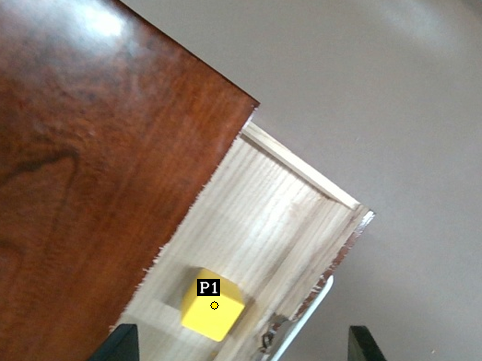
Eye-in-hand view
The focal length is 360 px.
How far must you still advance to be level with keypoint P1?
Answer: roughly 19.7 centimetres
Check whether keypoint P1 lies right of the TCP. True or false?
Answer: false
